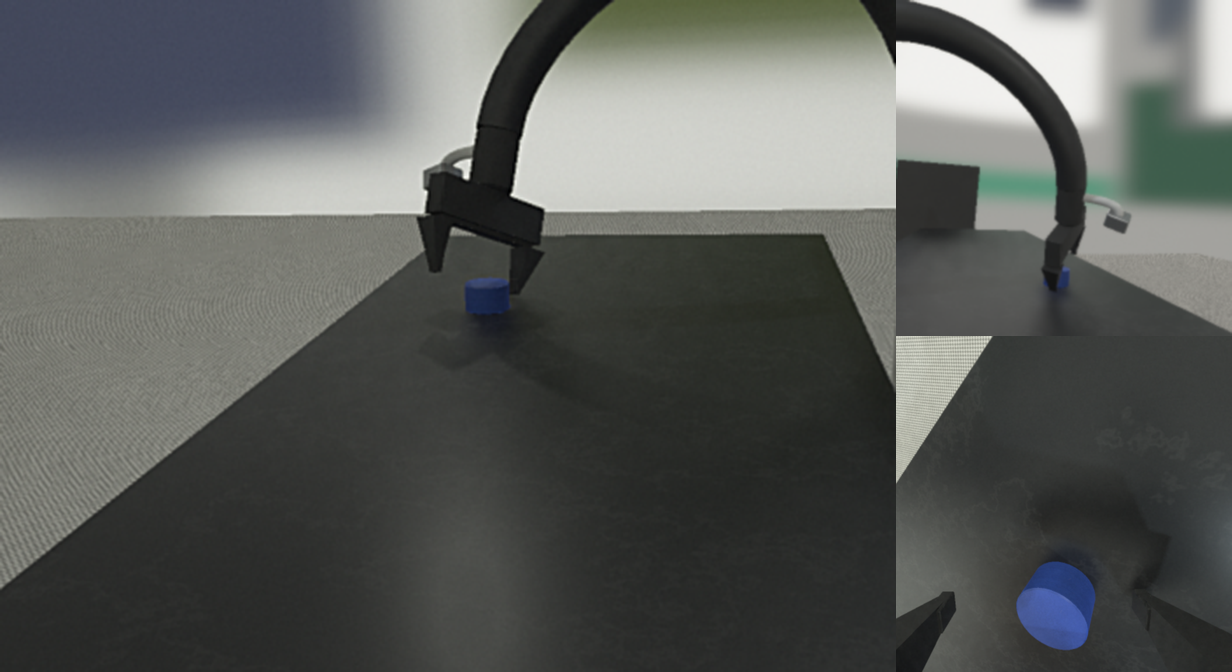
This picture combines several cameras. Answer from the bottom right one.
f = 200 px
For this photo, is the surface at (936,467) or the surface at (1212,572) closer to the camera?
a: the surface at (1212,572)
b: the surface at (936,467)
a
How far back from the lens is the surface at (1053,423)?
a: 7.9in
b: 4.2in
b
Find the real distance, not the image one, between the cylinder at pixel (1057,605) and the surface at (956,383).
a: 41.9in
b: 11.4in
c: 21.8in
a
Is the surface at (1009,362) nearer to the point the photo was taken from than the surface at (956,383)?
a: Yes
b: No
a
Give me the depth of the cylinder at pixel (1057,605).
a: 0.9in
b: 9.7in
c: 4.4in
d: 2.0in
c
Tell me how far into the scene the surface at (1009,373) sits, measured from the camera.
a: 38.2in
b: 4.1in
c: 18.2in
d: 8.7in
b
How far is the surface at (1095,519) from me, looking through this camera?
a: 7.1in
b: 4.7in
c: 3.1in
b
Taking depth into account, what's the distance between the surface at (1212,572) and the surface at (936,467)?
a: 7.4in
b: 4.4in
a
